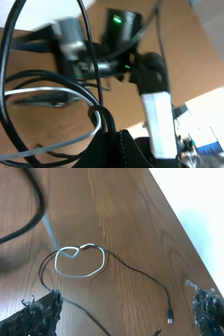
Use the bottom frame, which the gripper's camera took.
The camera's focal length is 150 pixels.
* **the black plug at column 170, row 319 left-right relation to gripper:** right
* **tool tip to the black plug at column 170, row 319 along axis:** 0.261 m
